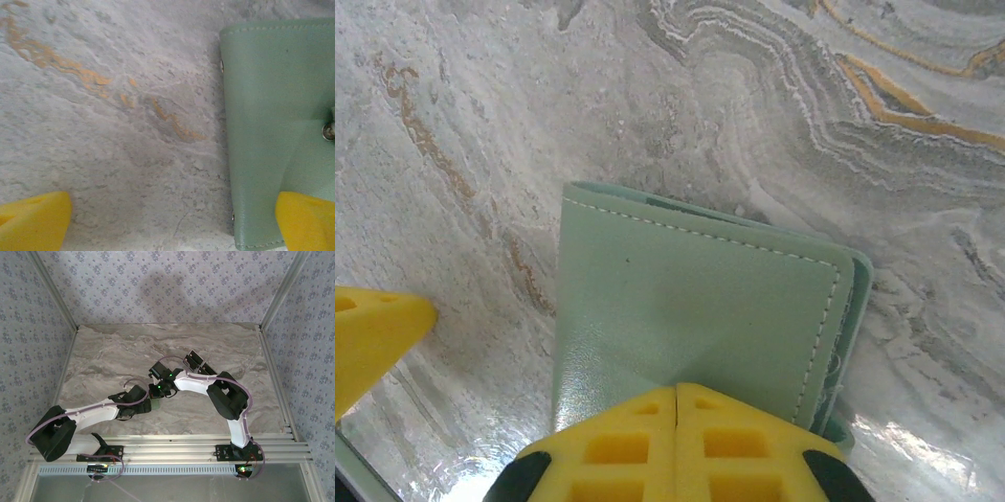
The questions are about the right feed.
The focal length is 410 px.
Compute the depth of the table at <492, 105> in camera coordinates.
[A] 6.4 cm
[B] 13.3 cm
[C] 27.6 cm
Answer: [B] 13.3 cm
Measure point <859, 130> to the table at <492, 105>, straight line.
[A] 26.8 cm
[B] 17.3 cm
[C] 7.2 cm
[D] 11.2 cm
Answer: [D] 11.2 cm
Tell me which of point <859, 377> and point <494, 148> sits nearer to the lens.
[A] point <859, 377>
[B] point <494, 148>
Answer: [A] point <859, 377>
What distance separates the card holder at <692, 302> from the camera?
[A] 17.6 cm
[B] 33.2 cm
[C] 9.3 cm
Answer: [C] 9.3 cm
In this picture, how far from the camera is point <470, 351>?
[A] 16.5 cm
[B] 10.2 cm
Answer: [A] 16.5 cm
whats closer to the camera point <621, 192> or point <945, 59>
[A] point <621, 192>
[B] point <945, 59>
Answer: [B] point <945, 59>
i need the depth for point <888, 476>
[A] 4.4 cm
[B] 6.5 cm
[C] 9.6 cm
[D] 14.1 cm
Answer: [C] 9.6 cm
